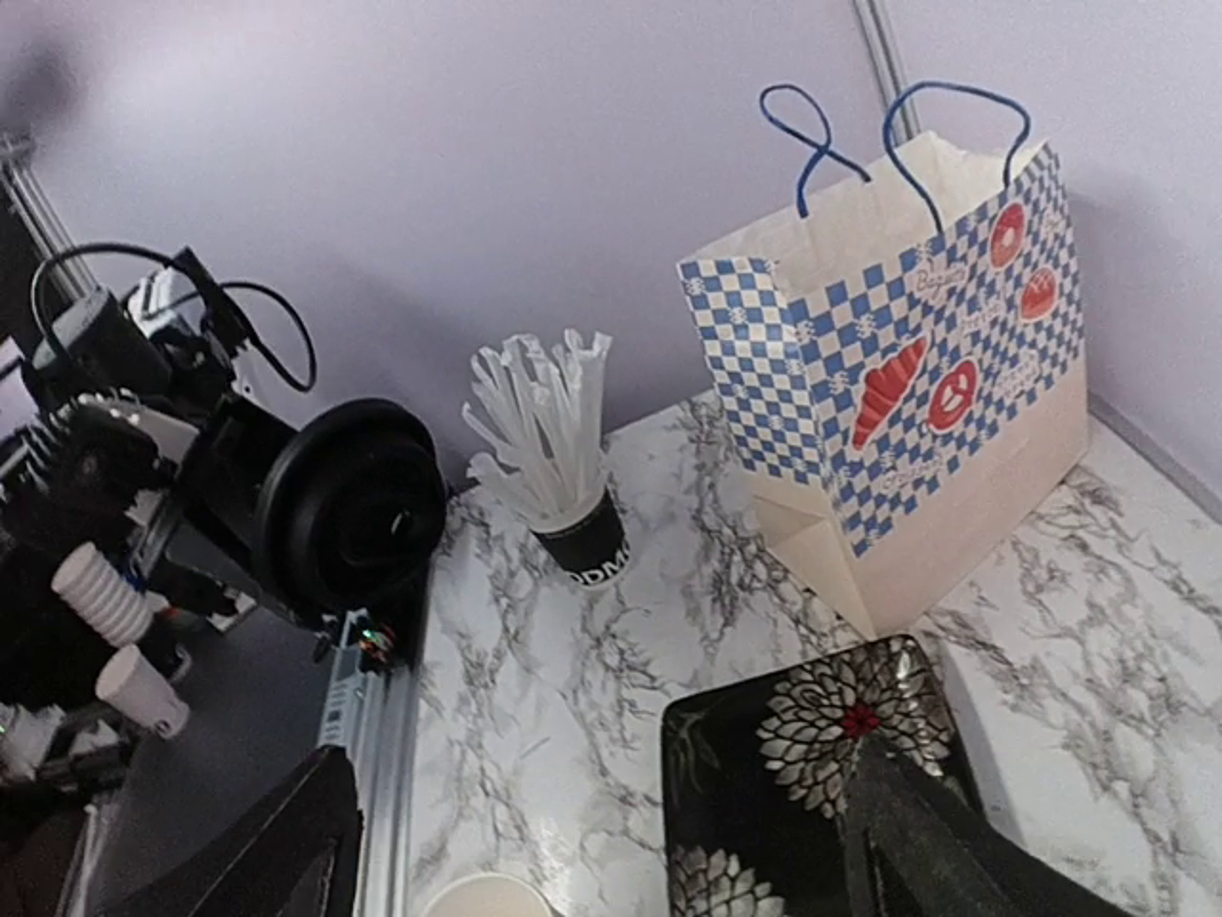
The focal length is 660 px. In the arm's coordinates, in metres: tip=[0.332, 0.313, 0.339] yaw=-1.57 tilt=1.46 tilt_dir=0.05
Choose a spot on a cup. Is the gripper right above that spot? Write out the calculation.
Cup: at (485, 893)
Spot straight below the gripper: below the picture
Gap right in the picture ≈ -0.175 m
Gap up in the picture ≈ 0.076 m
Picture right, in the arm's axes = (cos(yaw), sin(yaw)) = (cos(-1.57), sin(-1.57)) = (0.001, -1.000)
Picture up, in the arm's axes = (-sin(yaw), cos(yaw)) = (1.000, 0.001)
Move = gap right · picture right + gap up · picture up = -0.175 · (0.001, -1.000) + 0.076 · (1.000, 0.001) = (0.076, 0.175) m
Goal = tip + move = (0.332, 0.313) + (0.076, 0.175) = (0.408, 0.488) m
Length of the move = √(0.076² + 0.175²) = 0.191 m
Lined up (within 0.02 m)? 0.191 ≥ 0.02, so no
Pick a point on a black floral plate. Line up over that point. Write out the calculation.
Black floral plate: at (757, 753)
Spot straight below the gripper: below the picture
Gap right in the picture ≈ -0.027 m
Gap up in the picture ≈ 0.181 m
Picture right, in the arm's axes = (cos(yaw), sin(yaw)) = (cos(-1.57), sin(-1.57)) = (0.001, -1.000)
Picture up, in the arm's axes = (-sin(yaw), cos(yaw)) = (1.000, 0.001)
Move = gap right · picture right + gap up · picture up = -0.027 · (0.001, -1.000) + 0.181 · (1.000, 0.001) = (0.181, 0.027) m
Goal = tip + move = (0.332, 0.313) + (0.181, 0.027) = (0.513, 0.340) m
Length of the move = √(0.181² + 0.027²) = 0.183 m
Already lined up (within 0.02 m)? 0.183 ≥ 0.02, so no
